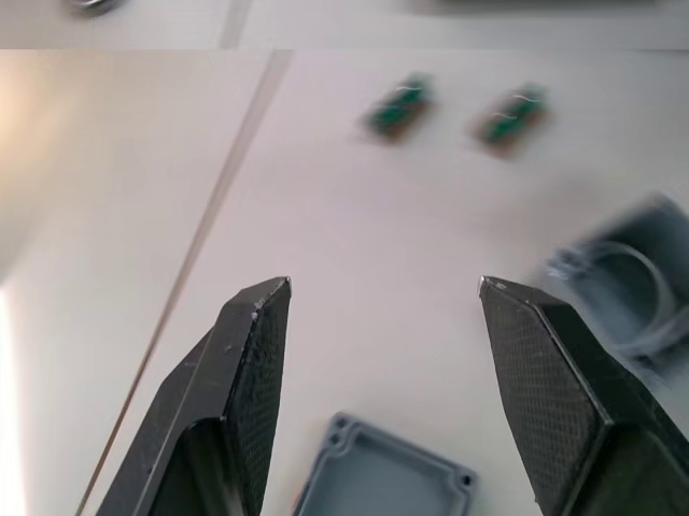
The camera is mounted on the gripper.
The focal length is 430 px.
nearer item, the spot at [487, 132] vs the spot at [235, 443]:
spot at [235, 443]
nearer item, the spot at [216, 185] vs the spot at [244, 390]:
spot at [244, 390]
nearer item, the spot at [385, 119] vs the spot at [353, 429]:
spot at [353, 429]
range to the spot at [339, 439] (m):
0.187
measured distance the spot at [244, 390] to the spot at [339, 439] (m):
0.139
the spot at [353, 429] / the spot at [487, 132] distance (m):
0.193
